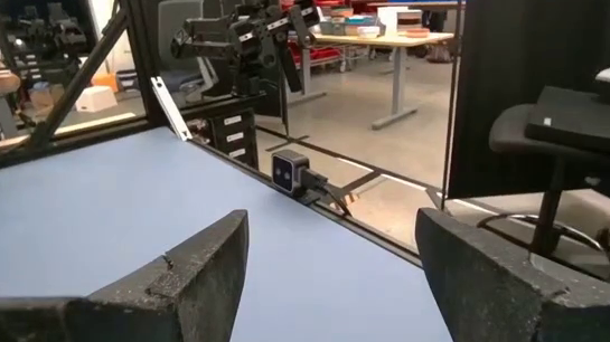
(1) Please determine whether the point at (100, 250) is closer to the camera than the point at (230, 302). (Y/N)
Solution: N
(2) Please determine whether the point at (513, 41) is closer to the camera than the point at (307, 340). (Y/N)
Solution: N
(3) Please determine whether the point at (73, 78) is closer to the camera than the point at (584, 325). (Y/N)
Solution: N
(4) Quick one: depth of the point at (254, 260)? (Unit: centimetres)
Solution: about 35.3cm
